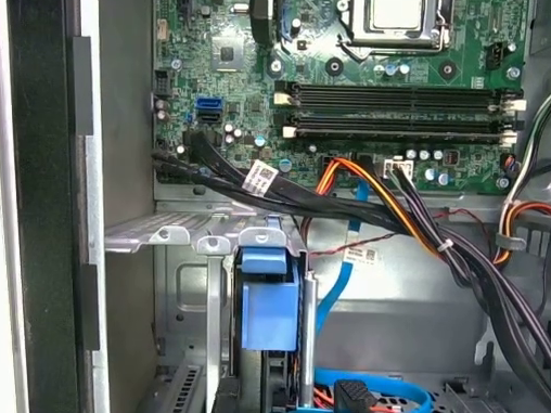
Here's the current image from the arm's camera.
Could you estimate how far the spot at pixel (495, 348) is from the camera?
=> approx. 26.8 cm
What's nearer the camera in this picture, the spot at pixel (299, 291) or the spot at pixel (463, 228)?
=> the spot at pixel (299, 291)
What is the true 3D distance from the spot at pixel (495, 348) to the spot at pixel (299, 291)?
=> approx. 17.1 cm
camera distance: the spot at pixel (323, 268) less than the spot at pixel (64, 144)?
=> no
Is the distance from the camera to the spot at pixel (540, 15) smaller than the distance from the camera to the spot at pixel (123, 249)?
=> no
